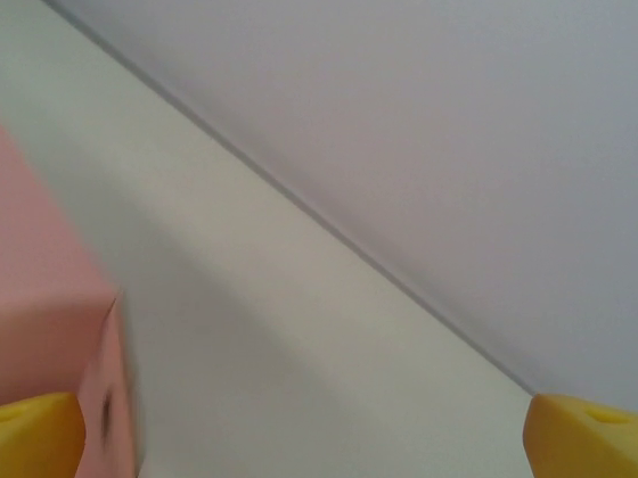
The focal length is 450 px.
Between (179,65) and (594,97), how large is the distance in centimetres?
53.0

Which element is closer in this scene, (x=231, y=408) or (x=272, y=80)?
(x=231, y=408)

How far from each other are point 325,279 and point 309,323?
0.07m

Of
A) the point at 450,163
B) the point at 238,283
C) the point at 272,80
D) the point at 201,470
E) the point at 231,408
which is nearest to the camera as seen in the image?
the point at 201,470

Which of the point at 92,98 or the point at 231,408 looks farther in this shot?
the point at 92,98

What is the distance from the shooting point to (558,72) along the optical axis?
1.440ft

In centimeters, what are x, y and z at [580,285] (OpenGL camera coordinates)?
(30.4, -5.4, -52.4)

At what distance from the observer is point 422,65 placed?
1.624 ft

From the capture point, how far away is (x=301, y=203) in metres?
0.64

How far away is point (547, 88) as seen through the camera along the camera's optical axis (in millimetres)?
450

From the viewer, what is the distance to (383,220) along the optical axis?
1.997ft

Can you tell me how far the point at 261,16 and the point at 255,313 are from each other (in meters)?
0.37

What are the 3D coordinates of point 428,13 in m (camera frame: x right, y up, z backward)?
(0.114, 0.236, -0.467)

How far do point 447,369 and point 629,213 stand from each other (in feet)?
0.84

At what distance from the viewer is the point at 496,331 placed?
0.61 m

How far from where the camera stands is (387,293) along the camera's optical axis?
0.57 m

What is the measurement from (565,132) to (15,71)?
62.9 centimetres

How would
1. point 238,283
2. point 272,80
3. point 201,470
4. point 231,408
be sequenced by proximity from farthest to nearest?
1. point 272,80
2. point 238,283
3. point 231,408
4. point 201,470

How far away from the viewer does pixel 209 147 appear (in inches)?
23.72

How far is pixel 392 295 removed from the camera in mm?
575

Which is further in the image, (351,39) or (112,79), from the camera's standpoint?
(112,79)

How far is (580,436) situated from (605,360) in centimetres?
57.5

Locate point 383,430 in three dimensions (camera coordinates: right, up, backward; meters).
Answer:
(0.062, -0.186, -0.429)
